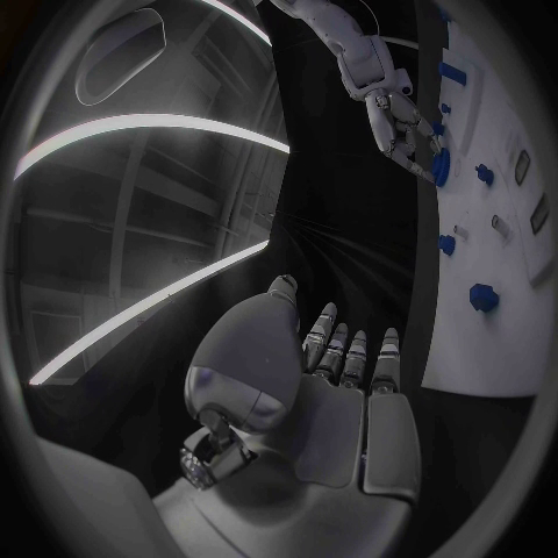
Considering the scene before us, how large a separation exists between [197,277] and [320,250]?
3.847ft

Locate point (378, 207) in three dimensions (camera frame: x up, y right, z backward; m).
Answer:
(0.387, 0.644, -0.913)

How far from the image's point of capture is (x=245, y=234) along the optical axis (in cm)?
300.1

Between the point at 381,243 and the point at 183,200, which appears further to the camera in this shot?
the point at 183,200

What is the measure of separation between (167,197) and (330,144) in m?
1.851

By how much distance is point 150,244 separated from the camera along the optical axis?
1.670 m

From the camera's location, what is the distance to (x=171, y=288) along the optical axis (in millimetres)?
1207

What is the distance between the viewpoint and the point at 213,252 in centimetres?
251.8

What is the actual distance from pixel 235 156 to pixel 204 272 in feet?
5.650

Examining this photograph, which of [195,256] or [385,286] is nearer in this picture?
[385,286]

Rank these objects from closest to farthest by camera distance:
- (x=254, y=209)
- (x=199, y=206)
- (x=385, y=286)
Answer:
(x=385, y=286) < (x=199, y=206) < (x=254, y=209)

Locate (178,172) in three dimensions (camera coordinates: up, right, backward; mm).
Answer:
(1148, -1382, -1690)

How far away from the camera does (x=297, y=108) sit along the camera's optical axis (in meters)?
0.981

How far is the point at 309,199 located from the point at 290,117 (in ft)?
1.956

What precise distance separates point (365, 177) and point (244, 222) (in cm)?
236.0

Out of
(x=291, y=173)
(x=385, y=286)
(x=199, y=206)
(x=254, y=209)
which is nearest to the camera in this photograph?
(x=385, y=286)

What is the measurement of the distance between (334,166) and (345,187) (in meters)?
0.182

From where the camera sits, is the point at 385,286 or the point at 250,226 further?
the point at 250,226

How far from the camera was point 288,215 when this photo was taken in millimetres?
1344

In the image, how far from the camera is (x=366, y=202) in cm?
96.1

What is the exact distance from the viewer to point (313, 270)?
1097mm

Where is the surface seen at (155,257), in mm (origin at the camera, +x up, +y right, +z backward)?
(244, -1728, -1771)

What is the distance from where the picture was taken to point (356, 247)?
0.973 meters
